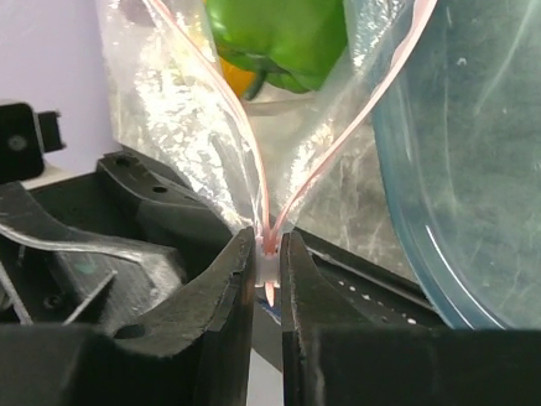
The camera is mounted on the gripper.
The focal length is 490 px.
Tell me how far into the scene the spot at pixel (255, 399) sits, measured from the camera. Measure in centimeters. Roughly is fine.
The depth is 51 centimeters.
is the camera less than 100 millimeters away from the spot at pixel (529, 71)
No.
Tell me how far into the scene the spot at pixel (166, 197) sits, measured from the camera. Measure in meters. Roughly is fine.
0.22 meters from the camera.
